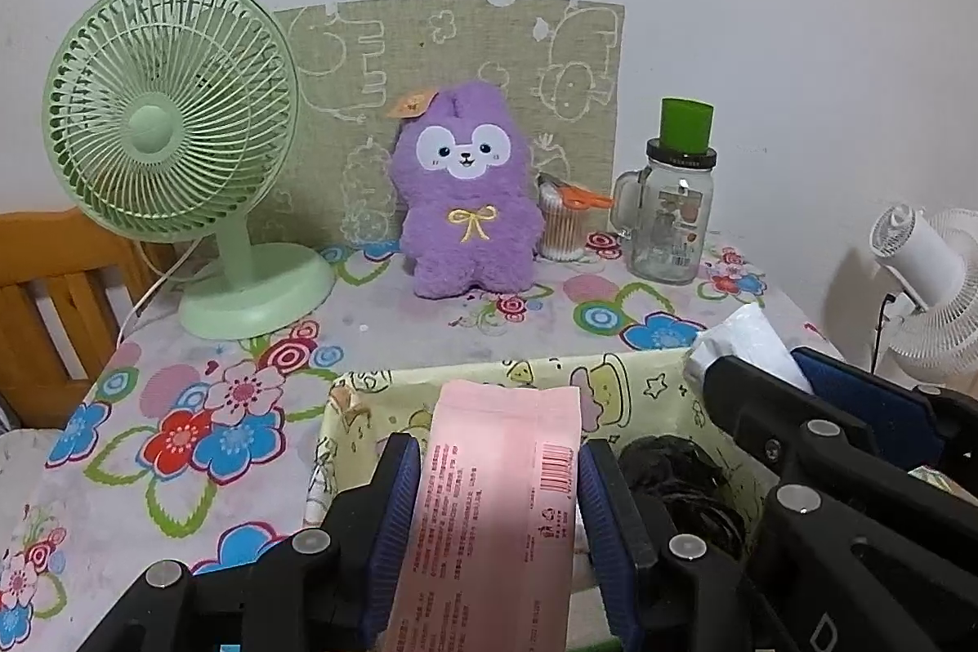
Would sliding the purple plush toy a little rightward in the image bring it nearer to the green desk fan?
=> no
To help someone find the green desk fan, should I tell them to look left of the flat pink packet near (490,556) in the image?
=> yes
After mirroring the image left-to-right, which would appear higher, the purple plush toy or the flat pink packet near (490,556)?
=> the purple plush toy
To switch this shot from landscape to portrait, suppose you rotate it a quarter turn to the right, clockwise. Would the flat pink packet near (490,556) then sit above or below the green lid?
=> above
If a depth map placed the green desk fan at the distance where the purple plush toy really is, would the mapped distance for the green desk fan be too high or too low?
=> too high
